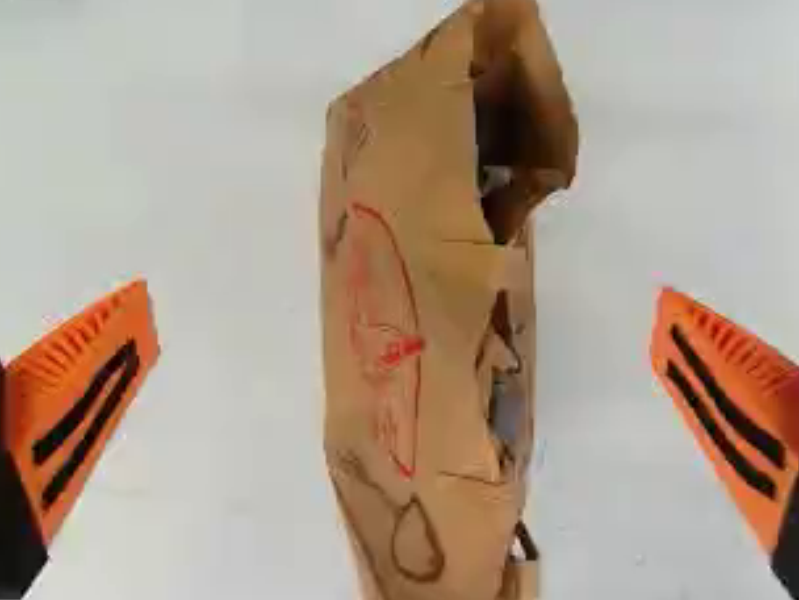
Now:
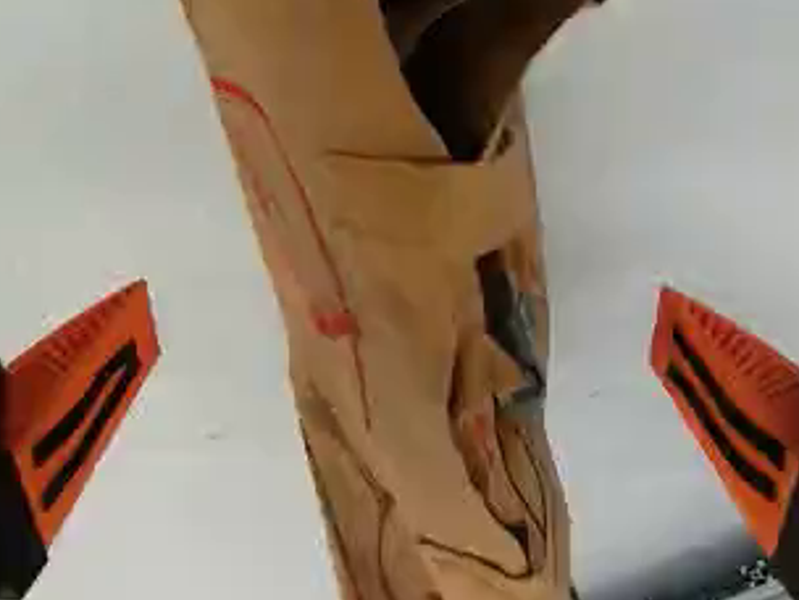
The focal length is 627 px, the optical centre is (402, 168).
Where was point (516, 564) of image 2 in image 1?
[495, 476]
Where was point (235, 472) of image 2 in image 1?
[248, 545]
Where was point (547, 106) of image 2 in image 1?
[549, 276]
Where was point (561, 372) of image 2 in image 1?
[536, 500]
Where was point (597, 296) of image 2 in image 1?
[572, 435]
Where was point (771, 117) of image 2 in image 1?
hidden
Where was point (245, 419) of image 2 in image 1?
[270, 495]
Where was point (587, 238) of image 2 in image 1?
[568, 384]
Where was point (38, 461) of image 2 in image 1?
on the gripper
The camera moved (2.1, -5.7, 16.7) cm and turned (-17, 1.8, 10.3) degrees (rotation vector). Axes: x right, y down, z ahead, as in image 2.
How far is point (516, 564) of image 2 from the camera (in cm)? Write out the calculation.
Match in image 1: (495, 476)
Lens distortion: small
Without the rotation = (495, 476) rotated by (17, -1.8, -10.3) degrees = (501, 252)
Shift in y = 252 - 564 = -312 px
Pixels from centre = 252 - 168 = 84 px
Depth = (focal length × move down - pixels from centre × move ahead) / shift = (627 × (-5.7) - 84 × 16.7) / (-312) = (-3573.9 - 1402.8) / (-312) = -4976.7 / (-312) = 16.0 cm
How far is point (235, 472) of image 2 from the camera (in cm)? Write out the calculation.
Match in image 1: (248, 545)
Lens distortion: small
Without the rotation = (248, 545) rotated by (17, -1.8, -10.3) degrees = (294, 346)
Shift in y = 346 - 472 = -126 px
Pixels from centre = 346 - 168 = 178 px
Depth = (focal length × move down - pixels from centre × move ahead) / shift = (627 × (-5.7) - 178 × 16.7) / (-126) = (-3573.9 - 2972.6) / (-126) = -6546.5 / (-126) = 52.0 cm
